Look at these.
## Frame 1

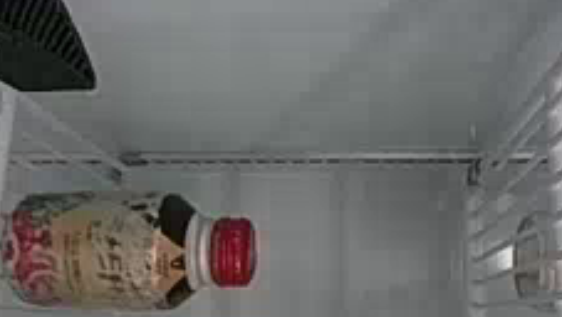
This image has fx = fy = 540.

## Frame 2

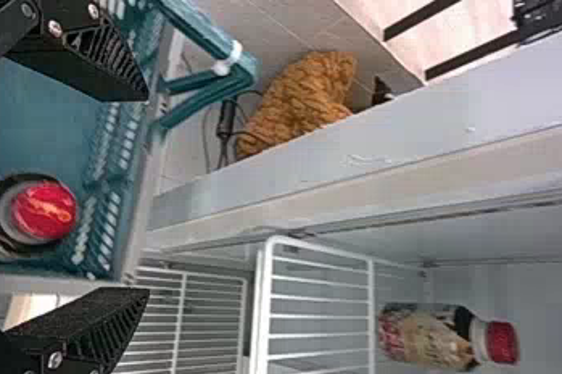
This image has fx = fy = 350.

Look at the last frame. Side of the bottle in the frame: right.
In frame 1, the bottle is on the left.
